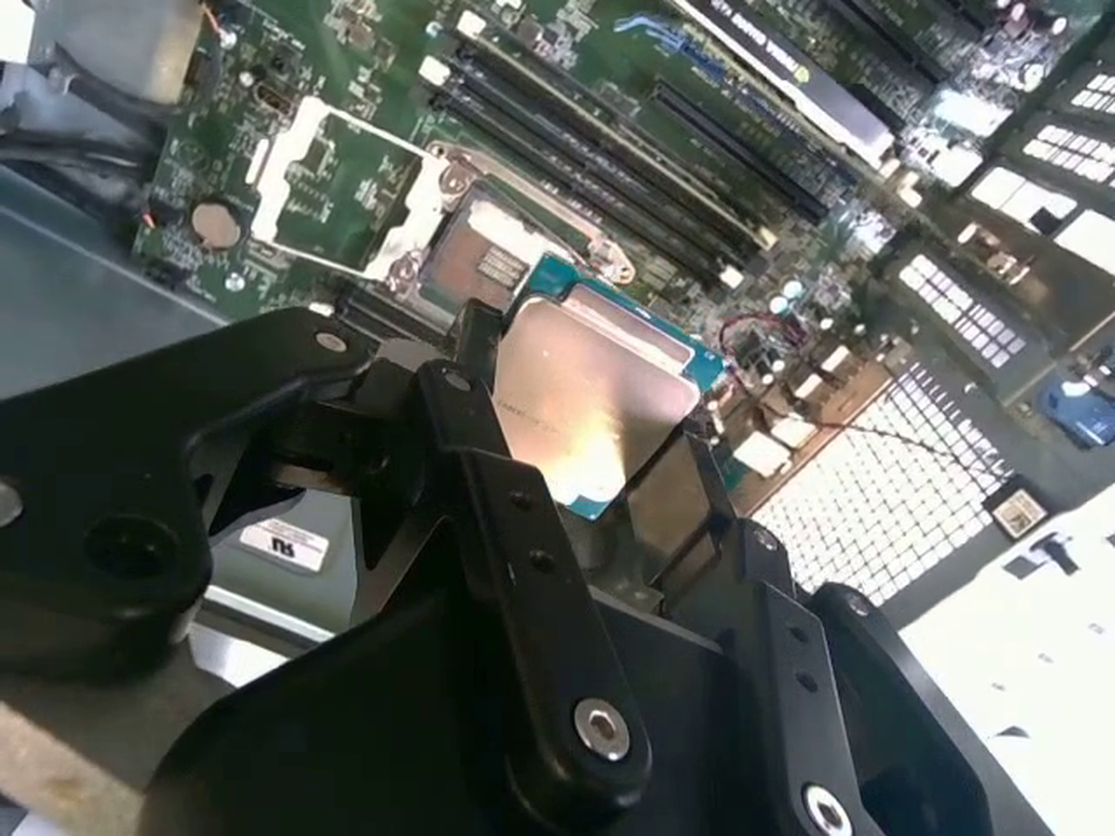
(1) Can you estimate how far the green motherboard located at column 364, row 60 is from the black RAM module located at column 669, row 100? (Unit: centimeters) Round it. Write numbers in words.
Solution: Twelve centimetres
